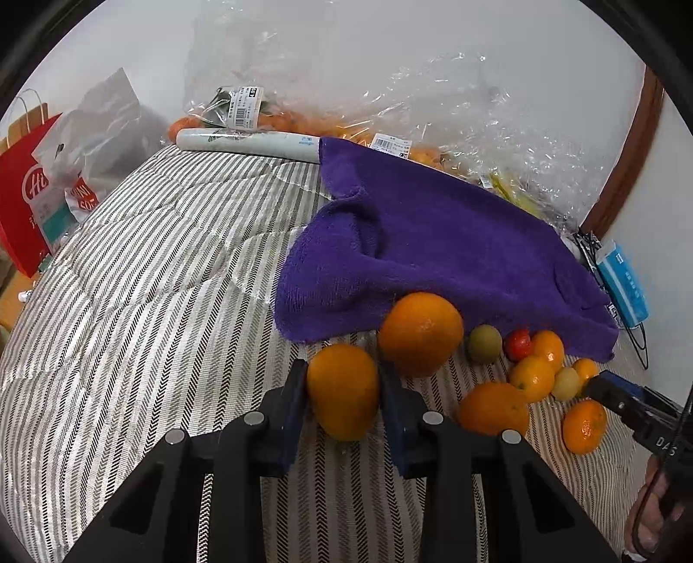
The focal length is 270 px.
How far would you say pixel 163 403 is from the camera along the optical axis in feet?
0.312

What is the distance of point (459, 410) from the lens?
12.0cm

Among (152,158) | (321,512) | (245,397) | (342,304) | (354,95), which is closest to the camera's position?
(321,512)

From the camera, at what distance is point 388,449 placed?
0.357 ft

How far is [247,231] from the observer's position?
7.28 inches

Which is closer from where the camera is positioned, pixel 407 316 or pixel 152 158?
pixel 407 316

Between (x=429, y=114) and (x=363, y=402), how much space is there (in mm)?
407

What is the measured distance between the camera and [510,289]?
0.686 feet

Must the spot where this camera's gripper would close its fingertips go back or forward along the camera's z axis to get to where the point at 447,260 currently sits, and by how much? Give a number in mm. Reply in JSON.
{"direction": "forward", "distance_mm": 79}

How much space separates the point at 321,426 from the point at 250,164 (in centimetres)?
27.6

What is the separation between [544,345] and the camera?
14.8cm

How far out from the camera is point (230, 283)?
0.496 feet

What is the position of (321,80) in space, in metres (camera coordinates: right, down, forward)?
(-0.029, -0.312, 0.282)

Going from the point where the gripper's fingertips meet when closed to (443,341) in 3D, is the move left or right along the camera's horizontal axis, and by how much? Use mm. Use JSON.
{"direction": "right", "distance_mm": 48}

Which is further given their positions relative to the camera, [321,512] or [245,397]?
[245,397]

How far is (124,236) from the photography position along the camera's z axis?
15.3 cm

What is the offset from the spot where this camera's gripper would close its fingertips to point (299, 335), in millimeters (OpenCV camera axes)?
(-21, -17, 2)

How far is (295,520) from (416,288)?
0.123 m

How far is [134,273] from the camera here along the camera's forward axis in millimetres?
134

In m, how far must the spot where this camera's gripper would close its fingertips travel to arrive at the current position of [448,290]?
0.071

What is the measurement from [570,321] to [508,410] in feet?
0.423

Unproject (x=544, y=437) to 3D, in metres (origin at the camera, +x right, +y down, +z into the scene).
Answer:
(0.138, 0.094, 0.124)

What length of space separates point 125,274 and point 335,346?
14.5cm

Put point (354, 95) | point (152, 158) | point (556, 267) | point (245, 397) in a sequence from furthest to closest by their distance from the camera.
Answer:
point (354, 95) → point (556, 267) → point (152, 158) → point (245, 397)

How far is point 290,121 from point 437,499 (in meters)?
0.397

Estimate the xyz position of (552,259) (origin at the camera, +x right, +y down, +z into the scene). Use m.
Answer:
(0.292, -0.056, 0.281)
